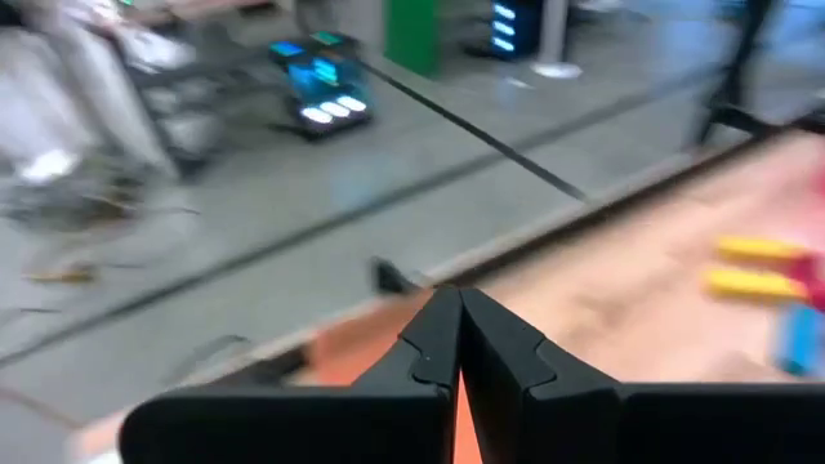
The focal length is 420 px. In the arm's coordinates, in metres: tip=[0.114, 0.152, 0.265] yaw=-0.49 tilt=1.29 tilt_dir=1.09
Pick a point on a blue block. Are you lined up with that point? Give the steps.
Blue block: pixel (797, 360)
Spot straight below the gripper: below the picture
Offset right in the picture ≈ 0.304 m
Offset up in the picture ≈ 0.145 m
Picture right, in the arm's axes = (cos(yaw), sin(yaw)) = (cos(-0.49), sin(-0.49)) = (0.882, -0.471)
Picture up, in the arm's axes = (-sin(yaw), cos(yaw)) = (0.471, 0.882)
Move = offset right · picture right + offset up · picture up = 0.304 · (0.882, -0.471) + 0.145 · (0.471, 0.882) = (0.336, -0.015) m
Target = tip + move = (0.114, 0.152) + (0.336, -0.015) = (0.450, 0.137) m
Length of the move = √(0.336² + (-0.015)²) = 0.336 m
Lined up (within 0.02 m)? 0.336 ≥ 0.02, so no
